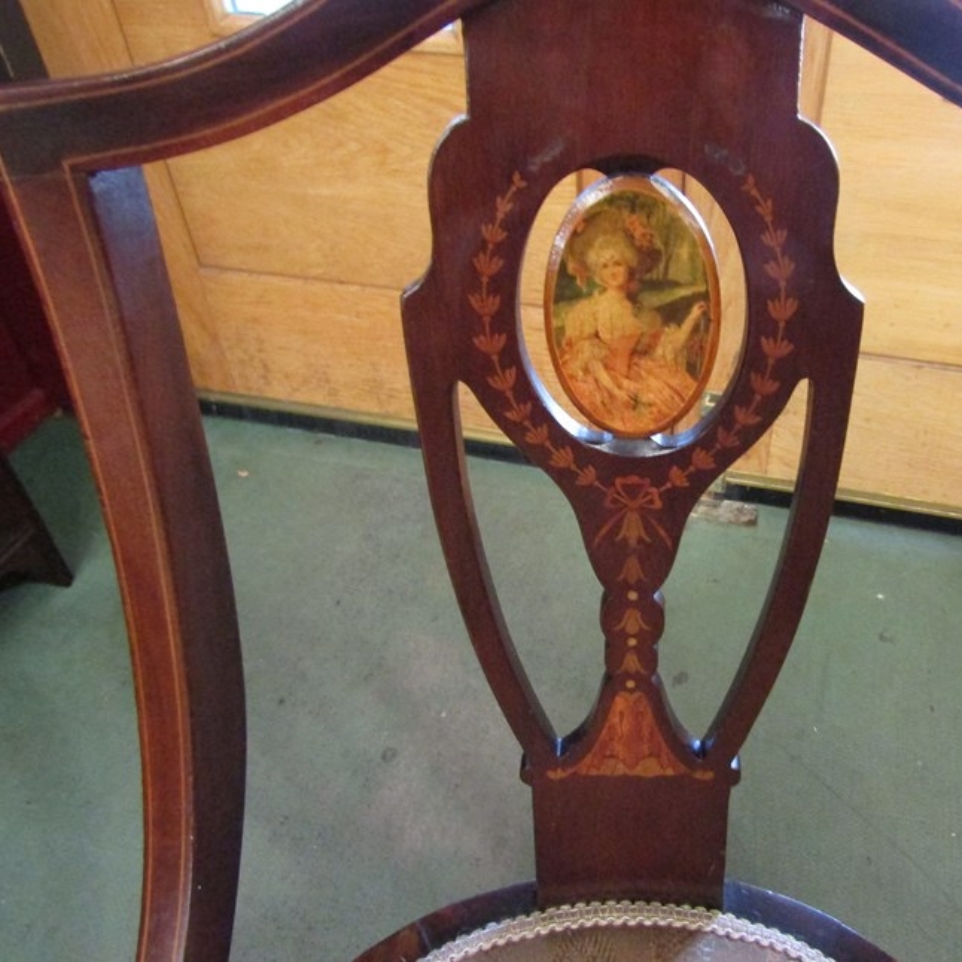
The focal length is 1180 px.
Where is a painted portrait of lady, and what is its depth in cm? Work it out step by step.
Location: (632, 307)
Endpoints: (629, 179), (638, 435)
Size in pixels = √((638 - 629)² + (435 - 179)²) = 256 px
Actual size ≈ 11.0 cm
Distance = focal length · actual size / size in pixels = 1180 · 11.0 / 256 = 50.7 cm
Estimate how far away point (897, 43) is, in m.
0.440
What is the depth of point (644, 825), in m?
0.676
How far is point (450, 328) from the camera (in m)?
0.517
